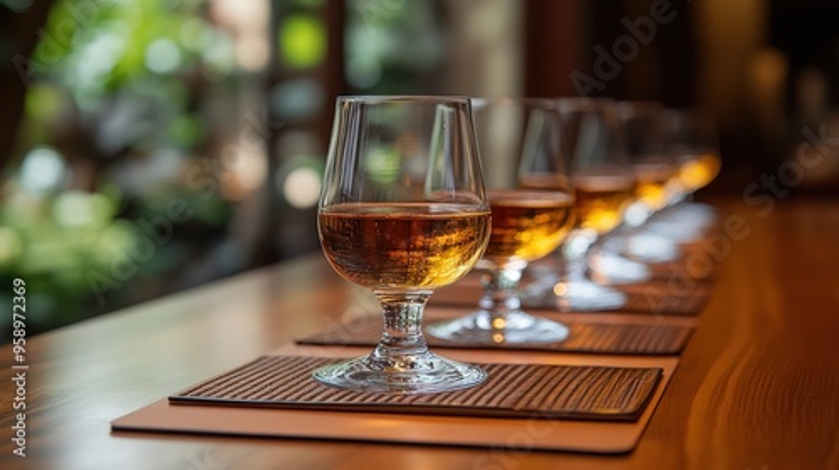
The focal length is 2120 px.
Let me check the distance from the brown woven placemat seen at 475,400 to the glass base seen at 400,375. Use a full sentence.
=> The glass base seen at 400,375 lies at a distance from the brown woven placemat seen at 475,400 of about 0.048 m.
Let me check the distance from the glass rim seen at 405,98 to pixel 396,390. Use a full sentence.
=> Pixel 396,390 lies at a distance from the glass rim seen at 405,98 of about 0.116 m.
Let me check the distance from pixel 556,155 to pixel 418,375. Use a full sentence.
=> Pixel 418,375 lies at a distance from pixel 556,155 of about 0.253 m.
Tell me the distance between the camera and the brown woven placemat seen at 475,400. Use a full sentence.
=> The camera's distance to the brown woven placemat seen at 475,400 comes out to 0.783 m.
Tell me the distance between the camera and the glass base seen at 400,375. Use a full sentence.
=> The glass base seen at 400,375 lies at roughly 0.821 m from the camera.
